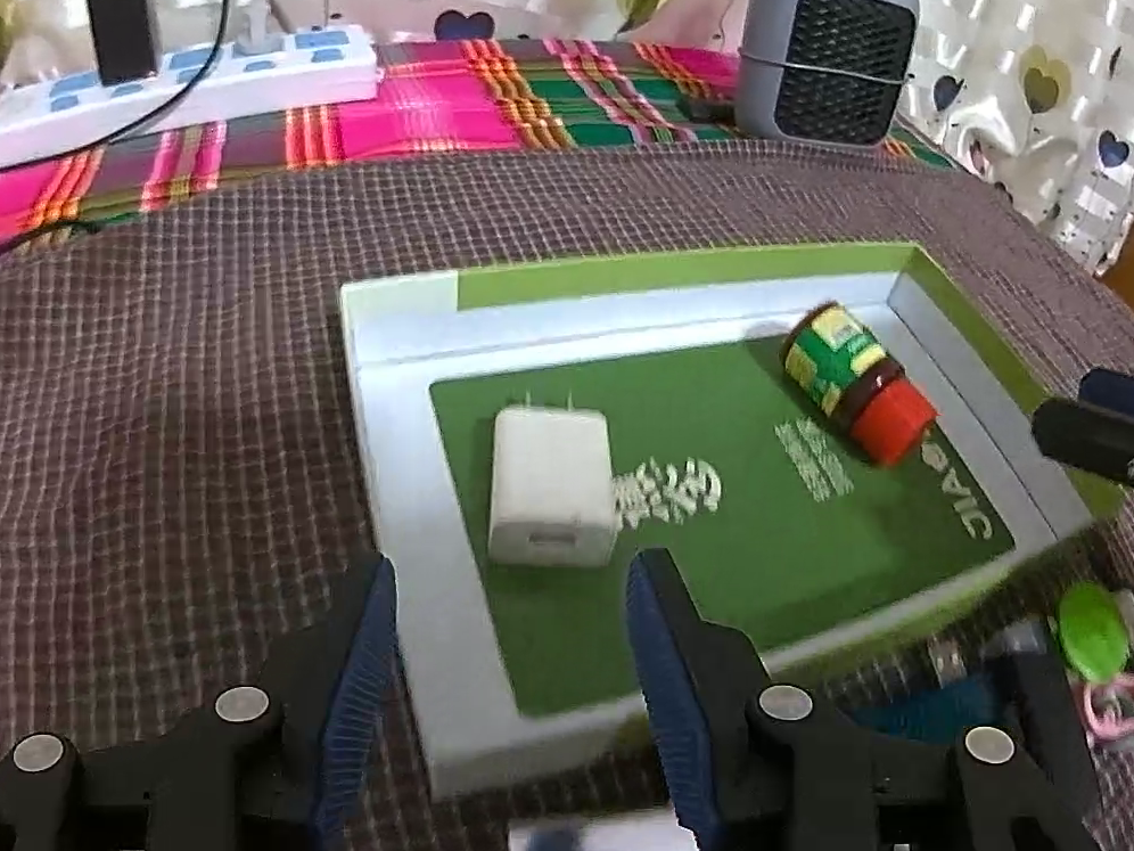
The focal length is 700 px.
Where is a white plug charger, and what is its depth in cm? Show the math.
Position in the image: (551, 487)
Edges: (551, 566), (558, 409)
Apparent size = √((558 - 551)² + (566 - 409)²) = 157 px
True size ≈ 4.4 cm
Distance = focal length · true size / apparent size = 700 · 4.4 / 157 = 19.6 cm
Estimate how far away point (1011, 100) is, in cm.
58.3
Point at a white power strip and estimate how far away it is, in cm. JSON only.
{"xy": [243, 83], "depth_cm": 36.0}
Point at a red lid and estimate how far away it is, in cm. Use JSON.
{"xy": [895, 423], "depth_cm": 20.8}
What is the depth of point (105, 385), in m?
0.22
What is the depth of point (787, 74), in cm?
35.5
